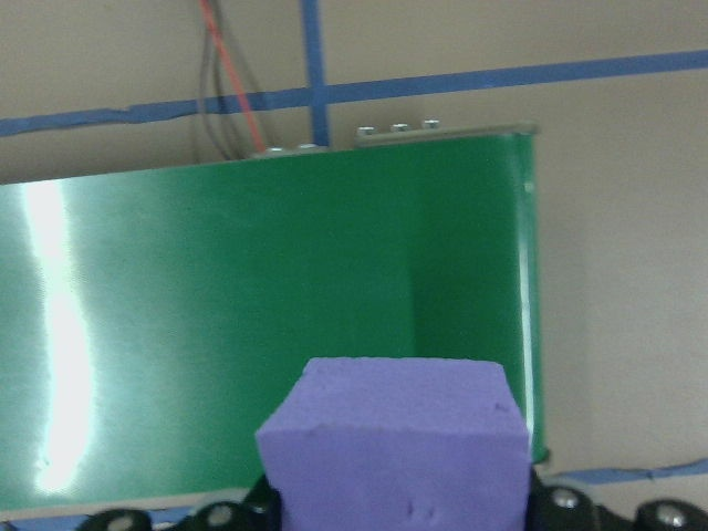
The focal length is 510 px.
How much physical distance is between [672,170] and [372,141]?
0.173 m

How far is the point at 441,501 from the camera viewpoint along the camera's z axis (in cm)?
12.2

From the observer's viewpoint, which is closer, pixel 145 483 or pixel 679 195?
pixel 145 483

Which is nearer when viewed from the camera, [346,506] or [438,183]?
[346,506]

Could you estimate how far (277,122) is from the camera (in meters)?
0.288

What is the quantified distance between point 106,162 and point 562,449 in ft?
1.037

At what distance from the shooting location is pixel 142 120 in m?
0.287

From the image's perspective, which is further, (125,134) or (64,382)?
(125,134)

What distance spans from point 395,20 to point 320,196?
0.127 m

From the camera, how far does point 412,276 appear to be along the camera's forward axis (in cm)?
22.7

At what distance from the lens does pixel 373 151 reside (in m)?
0.221

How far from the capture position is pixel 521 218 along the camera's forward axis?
0.227 m

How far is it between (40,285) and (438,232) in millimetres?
178

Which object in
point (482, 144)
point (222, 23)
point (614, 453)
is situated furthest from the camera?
point (614, 453)

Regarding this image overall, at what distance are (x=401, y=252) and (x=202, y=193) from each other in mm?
90

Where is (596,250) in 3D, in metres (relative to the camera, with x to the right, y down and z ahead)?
(0.139, -0.008, 0.298)

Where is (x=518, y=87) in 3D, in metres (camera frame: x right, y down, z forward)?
(0.089, -0.099, 0.286)

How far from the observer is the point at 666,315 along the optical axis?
30.1 cm

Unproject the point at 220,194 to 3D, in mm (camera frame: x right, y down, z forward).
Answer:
(-60, -31, 222)

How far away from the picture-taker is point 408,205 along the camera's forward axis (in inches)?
8.82

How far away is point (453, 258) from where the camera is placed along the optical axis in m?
0.227

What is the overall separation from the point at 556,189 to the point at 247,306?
187mm

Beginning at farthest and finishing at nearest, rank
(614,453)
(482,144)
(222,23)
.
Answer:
1. (614,453)
2. (222,23)
3. (482,144)
